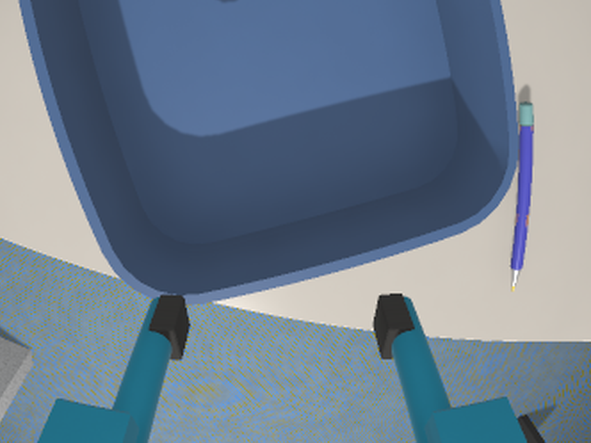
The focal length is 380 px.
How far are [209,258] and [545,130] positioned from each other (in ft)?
0.76

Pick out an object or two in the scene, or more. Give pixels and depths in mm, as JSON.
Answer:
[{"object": "bin", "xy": [262, 18], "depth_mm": 171}, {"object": "pen", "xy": [522, 189], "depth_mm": 223}]

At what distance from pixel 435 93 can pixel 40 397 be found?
1902mm

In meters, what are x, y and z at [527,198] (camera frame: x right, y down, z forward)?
(0.156, -0.011, 0.223)

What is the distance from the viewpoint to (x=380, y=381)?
4.659 feet

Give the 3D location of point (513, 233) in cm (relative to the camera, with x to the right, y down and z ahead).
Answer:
(15.7, 1.3, 24.5)

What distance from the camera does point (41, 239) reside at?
21.0cm

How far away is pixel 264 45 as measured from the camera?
0.18 metres

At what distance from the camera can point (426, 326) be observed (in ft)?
0.88

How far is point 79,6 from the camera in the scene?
155 millimetres

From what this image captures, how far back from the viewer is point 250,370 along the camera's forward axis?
1.32 meters

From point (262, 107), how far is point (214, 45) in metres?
0.04

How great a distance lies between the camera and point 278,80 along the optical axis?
18.5 centimetres

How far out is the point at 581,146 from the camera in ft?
0.74
